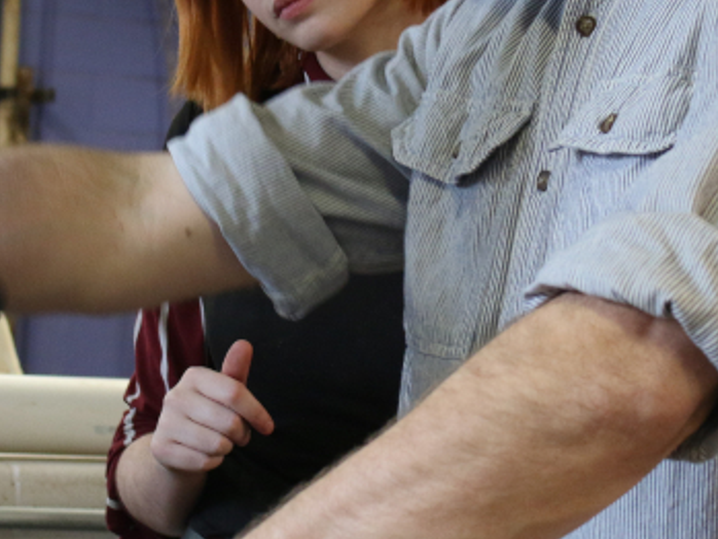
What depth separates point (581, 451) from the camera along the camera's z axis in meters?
0.82

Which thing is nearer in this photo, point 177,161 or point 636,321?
point 636,321

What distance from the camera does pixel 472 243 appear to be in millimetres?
1186

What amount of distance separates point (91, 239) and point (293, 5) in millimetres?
546

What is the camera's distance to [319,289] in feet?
4.14

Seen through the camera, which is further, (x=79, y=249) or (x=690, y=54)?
(x=79, y=249)

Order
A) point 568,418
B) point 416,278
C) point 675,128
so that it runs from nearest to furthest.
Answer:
point 568,418 → point 675,128 → point 416,278

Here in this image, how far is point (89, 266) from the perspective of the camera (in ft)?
4.13

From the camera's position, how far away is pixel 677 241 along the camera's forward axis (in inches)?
32.2

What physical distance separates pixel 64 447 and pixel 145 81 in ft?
16.2

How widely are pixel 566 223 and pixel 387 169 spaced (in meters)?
0.23

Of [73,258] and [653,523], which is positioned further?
[73,258]

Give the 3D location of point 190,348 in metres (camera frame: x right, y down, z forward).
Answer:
(-0.18, 0.08, 1.74)

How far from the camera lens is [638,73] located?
3.49 ft

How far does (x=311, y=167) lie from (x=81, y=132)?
5875 millimetres

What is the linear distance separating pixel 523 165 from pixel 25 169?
1.29 ft

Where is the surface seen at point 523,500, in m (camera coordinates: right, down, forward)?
(0.08, 0.11, 0.82)

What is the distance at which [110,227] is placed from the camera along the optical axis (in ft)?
4.16

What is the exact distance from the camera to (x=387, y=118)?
1.30 m

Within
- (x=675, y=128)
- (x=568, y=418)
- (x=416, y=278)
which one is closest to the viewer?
(x=568, y=418)

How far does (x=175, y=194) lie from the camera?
1.27 m

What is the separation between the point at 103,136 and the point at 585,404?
6.40 meters

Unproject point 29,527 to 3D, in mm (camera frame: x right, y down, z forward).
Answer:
(-433, 338, 2182)
